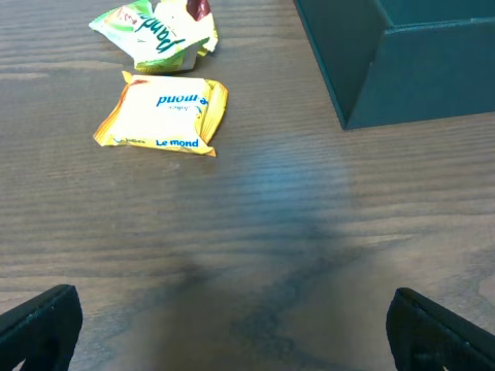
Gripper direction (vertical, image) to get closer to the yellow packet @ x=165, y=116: up.
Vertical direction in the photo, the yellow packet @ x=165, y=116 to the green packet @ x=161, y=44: up.
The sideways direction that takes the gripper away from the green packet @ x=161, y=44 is right.
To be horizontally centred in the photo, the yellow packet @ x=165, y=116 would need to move right.
